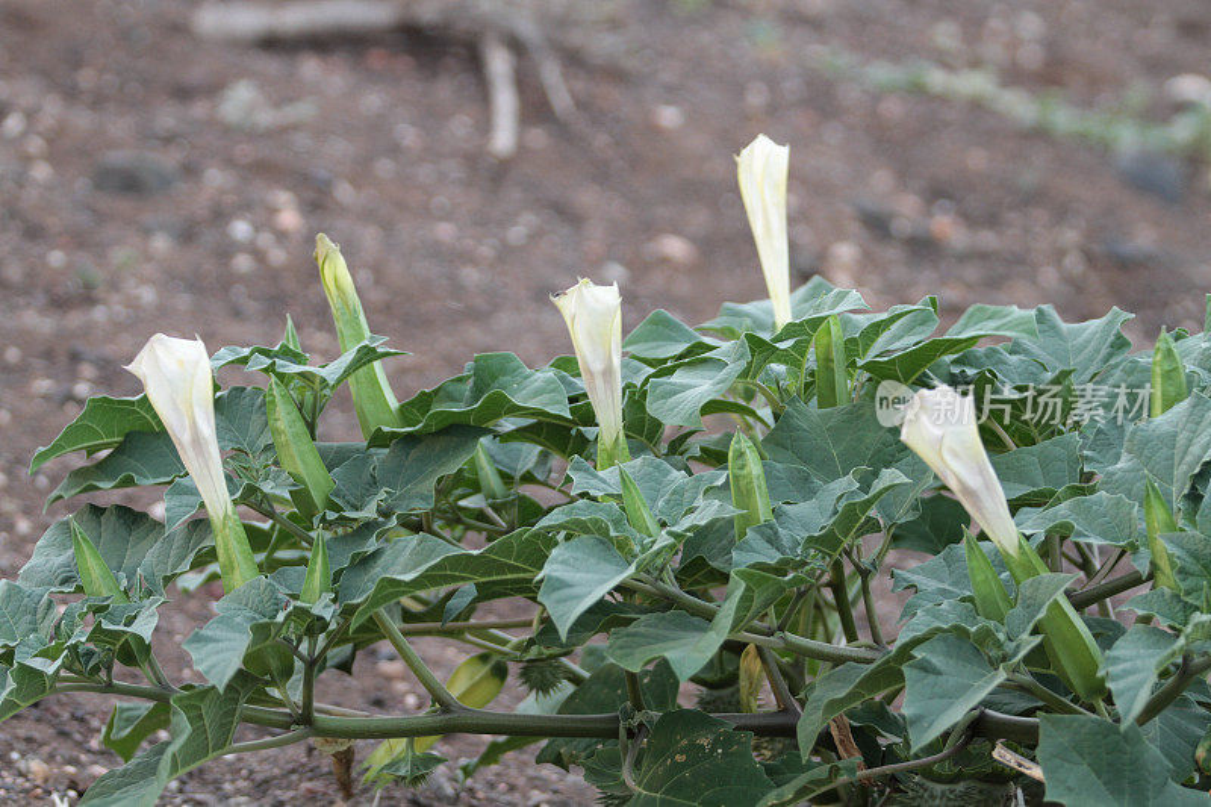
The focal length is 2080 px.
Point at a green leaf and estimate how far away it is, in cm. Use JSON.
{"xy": [444, 570], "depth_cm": 73.3}
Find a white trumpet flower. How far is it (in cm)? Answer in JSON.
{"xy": [196, 439], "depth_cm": 76.0}
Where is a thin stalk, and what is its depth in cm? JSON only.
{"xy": [529, 727], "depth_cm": 80.2}
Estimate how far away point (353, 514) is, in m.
0.788
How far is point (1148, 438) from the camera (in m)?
0.743
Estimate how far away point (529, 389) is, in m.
0.812
